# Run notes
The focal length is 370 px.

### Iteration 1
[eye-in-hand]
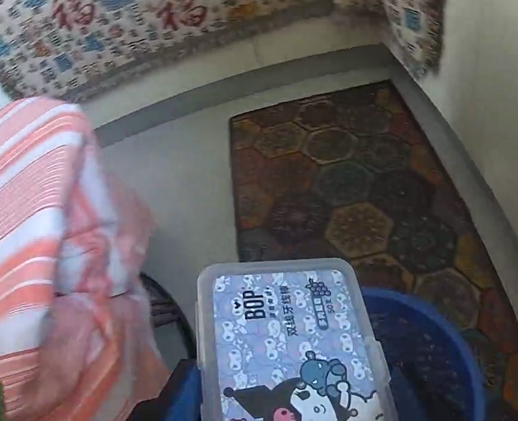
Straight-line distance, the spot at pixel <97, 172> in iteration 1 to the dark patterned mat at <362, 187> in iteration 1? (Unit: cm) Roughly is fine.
approximately 55 cm


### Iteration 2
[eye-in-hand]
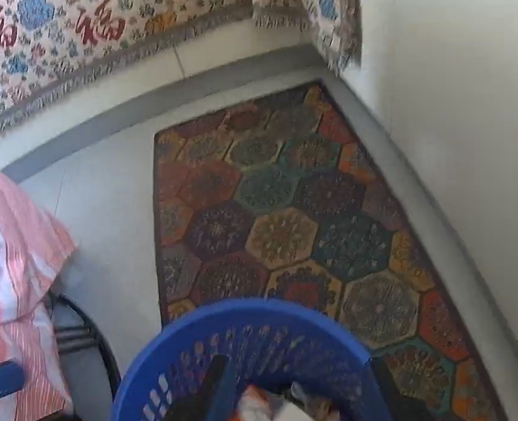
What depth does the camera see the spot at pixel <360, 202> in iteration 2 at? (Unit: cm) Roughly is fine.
approximately 66 cm

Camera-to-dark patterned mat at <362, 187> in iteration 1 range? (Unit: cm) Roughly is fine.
approximately 75 cm

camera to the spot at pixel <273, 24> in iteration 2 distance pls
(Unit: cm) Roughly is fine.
approximately 77 cm

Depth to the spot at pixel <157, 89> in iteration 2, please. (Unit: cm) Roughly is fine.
approximately 93 cm

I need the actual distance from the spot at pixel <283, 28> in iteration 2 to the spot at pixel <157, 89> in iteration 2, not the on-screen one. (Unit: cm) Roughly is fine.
approximately 36 cm

